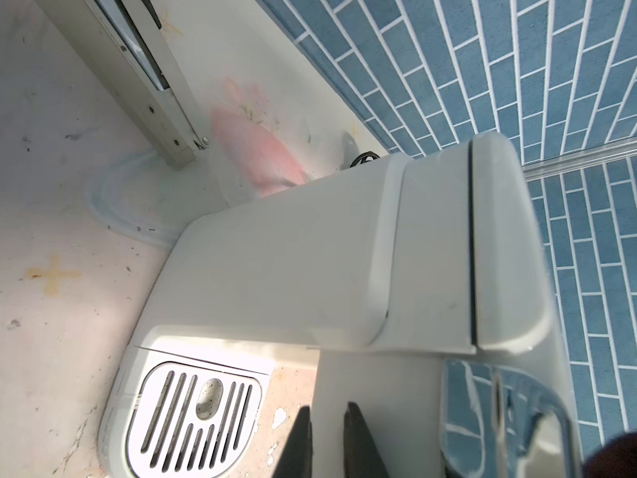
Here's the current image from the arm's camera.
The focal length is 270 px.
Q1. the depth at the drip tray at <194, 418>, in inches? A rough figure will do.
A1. Roughly 8 inches from the viewpoint.

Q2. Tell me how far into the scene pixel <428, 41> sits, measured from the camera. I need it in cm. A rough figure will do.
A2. It's roughly 42 centimetres from the lens.

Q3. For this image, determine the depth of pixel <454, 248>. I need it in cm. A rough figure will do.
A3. Close to 10 centimetres.

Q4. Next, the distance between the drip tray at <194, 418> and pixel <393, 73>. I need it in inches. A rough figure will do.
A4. My estimate is 21 inches.

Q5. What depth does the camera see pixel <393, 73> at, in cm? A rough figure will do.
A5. About 48 centimetres from the camera.

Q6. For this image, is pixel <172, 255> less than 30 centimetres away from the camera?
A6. yes

